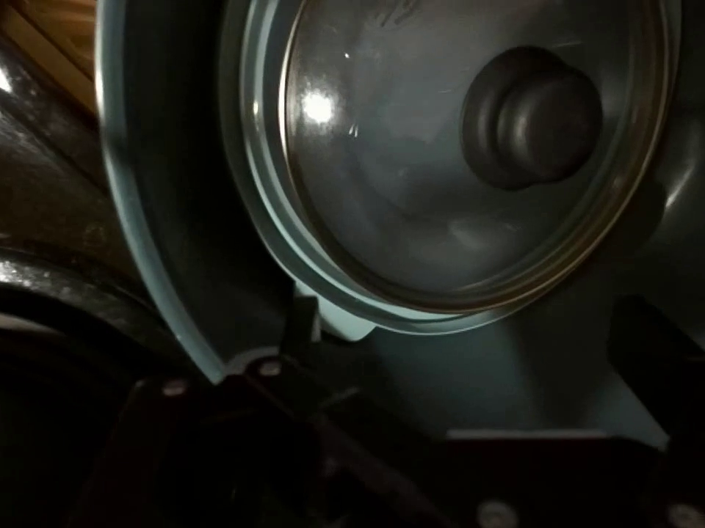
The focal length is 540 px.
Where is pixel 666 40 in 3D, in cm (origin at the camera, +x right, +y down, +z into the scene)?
(14.3, -10.2, 24.2)

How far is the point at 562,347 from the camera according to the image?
0.857 feet

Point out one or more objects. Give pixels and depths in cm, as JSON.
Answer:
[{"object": "lid", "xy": [400, 162], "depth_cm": 22.9}]

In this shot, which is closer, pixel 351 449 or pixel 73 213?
pixel 351 449

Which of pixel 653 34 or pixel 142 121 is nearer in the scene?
pixel 142 121

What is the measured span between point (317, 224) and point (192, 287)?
66 mm

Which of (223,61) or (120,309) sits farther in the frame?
(120,309)

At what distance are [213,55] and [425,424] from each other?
0.17m

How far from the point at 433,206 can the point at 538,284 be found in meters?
0.07

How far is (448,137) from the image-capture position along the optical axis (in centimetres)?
22.4

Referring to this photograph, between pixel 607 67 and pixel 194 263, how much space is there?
195 mm

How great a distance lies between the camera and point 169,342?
0.25 m

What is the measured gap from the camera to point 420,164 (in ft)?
0.76

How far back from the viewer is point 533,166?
0.642 ft

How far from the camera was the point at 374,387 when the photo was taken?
0.781 ft

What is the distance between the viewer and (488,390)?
0.25m

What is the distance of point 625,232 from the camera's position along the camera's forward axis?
273 millimetres

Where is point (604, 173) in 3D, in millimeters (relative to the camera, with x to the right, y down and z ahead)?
(124, -45, 263)
